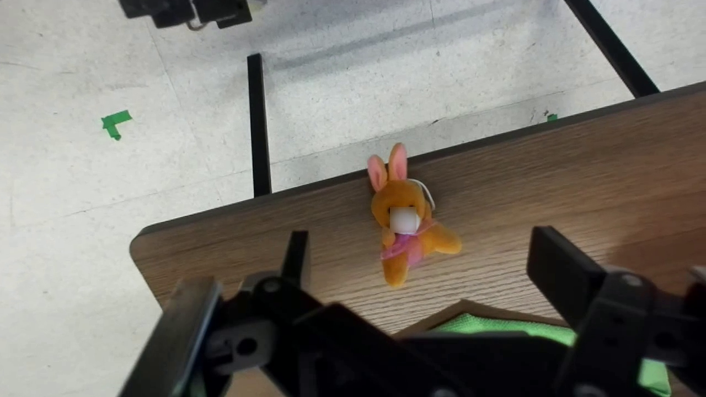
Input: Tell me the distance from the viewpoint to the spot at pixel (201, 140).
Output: 1062 mm
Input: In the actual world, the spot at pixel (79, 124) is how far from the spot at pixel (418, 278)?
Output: 1070 mm
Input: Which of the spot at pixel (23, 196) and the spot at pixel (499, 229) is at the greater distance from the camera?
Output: The spot at pixel (23, 196)
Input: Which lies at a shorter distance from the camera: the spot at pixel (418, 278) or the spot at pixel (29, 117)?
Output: The spot at pixel (418, 278)
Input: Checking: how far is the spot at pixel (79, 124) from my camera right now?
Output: 1041 mm
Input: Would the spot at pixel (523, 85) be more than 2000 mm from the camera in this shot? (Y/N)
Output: N
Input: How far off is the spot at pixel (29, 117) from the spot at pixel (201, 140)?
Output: 431 mm
